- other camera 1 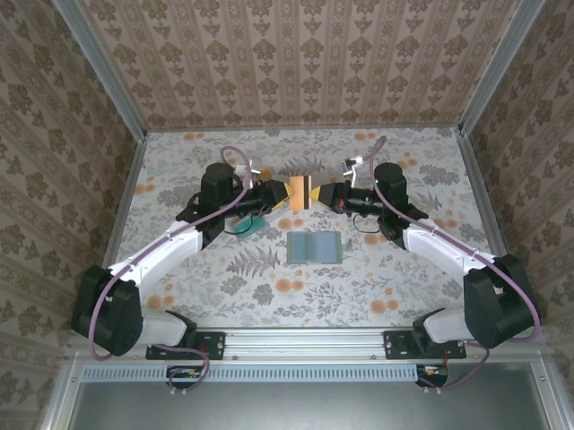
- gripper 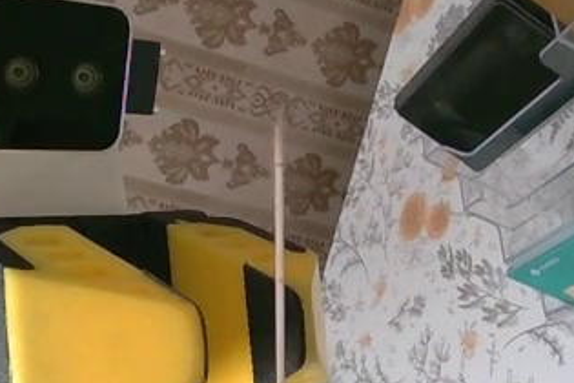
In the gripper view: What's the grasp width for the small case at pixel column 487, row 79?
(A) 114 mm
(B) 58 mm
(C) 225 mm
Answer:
B
